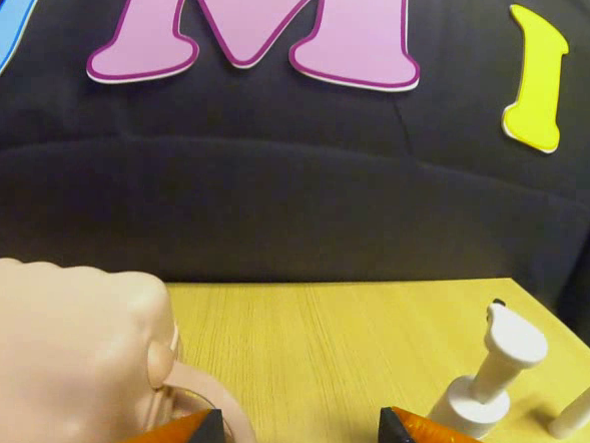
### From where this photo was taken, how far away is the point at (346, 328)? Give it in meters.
It's roughly 0.370 meters from the lens.

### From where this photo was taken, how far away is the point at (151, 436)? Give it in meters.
It's roughly 0.090 meters from the lens.

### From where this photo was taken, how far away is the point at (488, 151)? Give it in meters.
It's roughly 0.406 meters from the lens.

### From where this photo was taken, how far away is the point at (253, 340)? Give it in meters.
It's roughly 0.336 meters from the lens.

